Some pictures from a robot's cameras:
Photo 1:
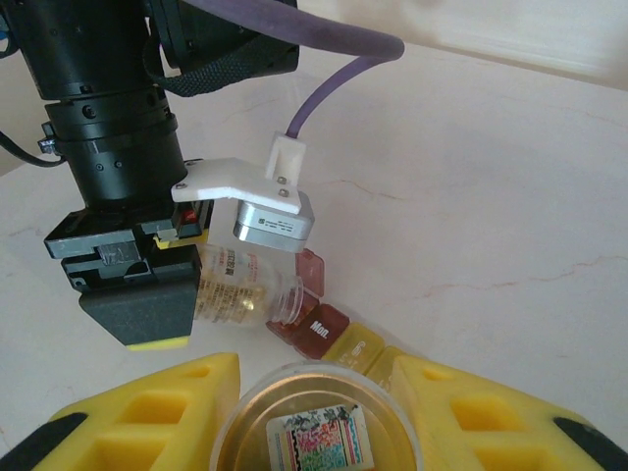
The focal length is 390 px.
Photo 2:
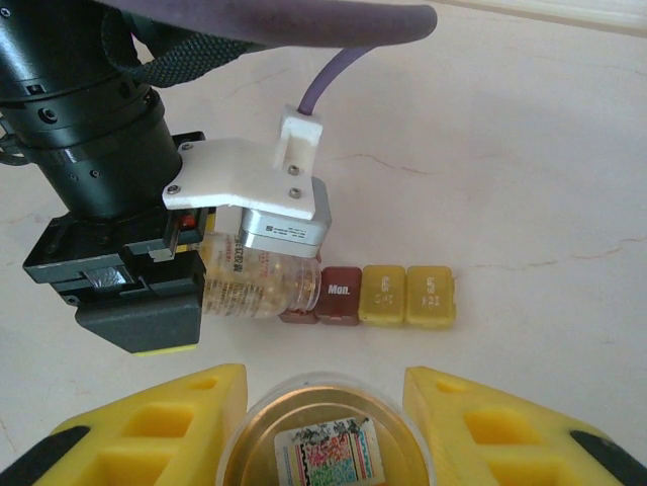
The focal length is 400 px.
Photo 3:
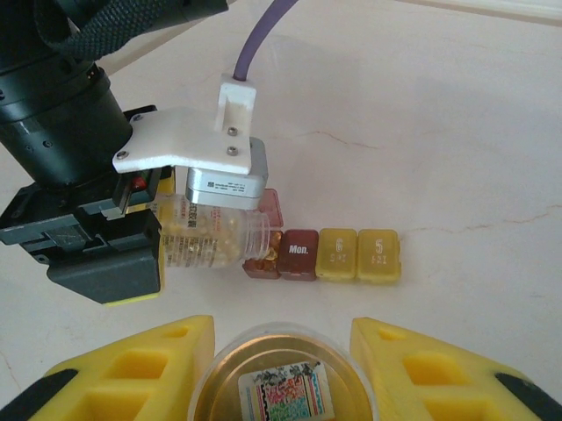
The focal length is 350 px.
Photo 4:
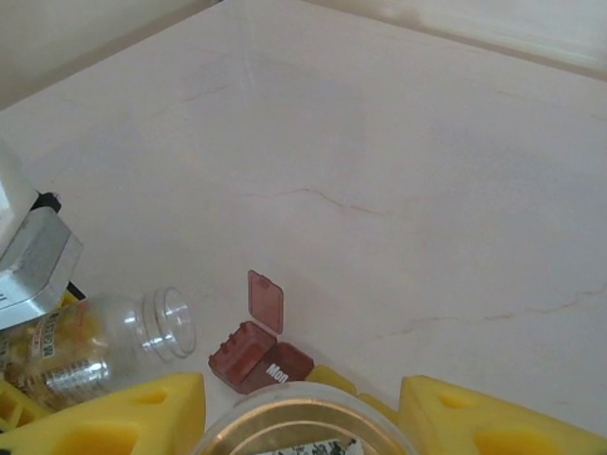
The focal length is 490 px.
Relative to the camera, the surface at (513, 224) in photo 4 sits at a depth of 371 mm.
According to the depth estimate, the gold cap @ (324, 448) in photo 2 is 73 mm from the camera.
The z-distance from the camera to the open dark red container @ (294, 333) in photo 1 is 273 mm.
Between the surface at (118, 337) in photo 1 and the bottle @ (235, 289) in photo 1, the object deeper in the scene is the bottle @ (235, 289) in photo 1.
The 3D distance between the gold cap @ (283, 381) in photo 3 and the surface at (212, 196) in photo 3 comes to 126 mm.
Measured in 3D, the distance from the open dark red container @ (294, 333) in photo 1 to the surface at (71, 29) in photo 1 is 211 mm.
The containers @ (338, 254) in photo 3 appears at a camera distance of 252 mm.
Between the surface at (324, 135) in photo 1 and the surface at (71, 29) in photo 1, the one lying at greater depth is the surface at (324, 135) in photo 1.
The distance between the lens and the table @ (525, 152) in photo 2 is 340 mm.
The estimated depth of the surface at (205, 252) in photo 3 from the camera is 220 mm.
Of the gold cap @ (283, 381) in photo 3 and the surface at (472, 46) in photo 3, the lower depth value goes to the gold cap @ (283, 381) in photo 3.
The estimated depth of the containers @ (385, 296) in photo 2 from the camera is 254 mm.
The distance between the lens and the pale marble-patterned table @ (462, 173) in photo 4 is 417 mm.
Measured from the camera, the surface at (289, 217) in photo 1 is 213 mm away.
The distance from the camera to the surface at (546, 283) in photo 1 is 289 mm.
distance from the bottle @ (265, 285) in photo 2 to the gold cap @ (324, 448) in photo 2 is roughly 158 mm
